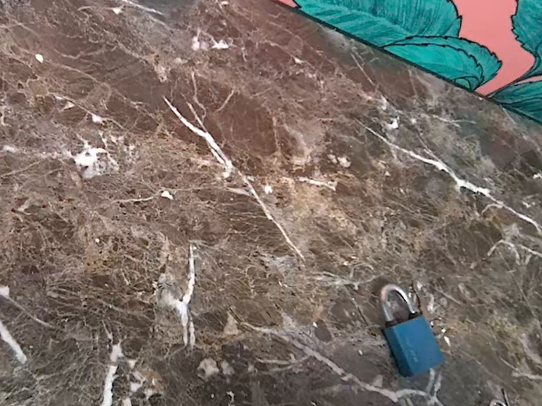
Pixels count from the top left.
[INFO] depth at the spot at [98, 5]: 40.4 centimetres.
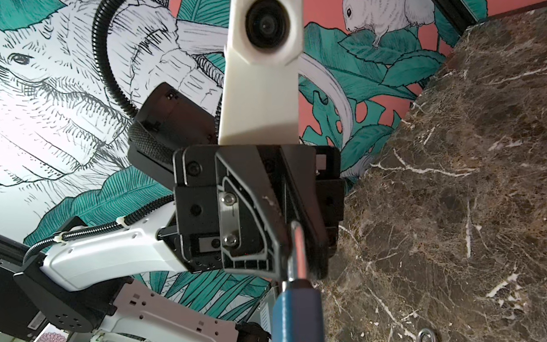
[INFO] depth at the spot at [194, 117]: 23.7 centimetres.
